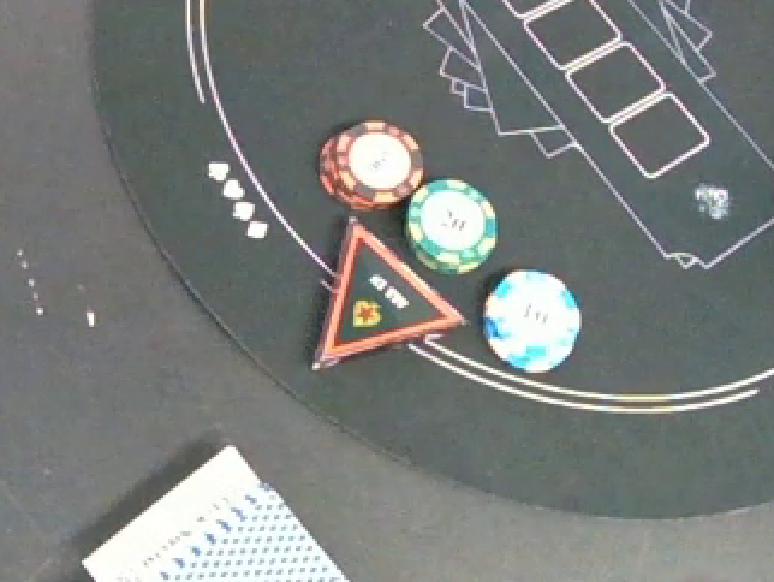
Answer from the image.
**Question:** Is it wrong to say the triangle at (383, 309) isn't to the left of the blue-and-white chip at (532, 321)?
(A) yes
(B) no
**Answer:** A

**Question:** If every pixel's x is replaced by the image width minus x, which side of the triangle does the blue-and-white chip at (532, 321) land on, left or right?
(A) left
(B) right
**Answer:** A

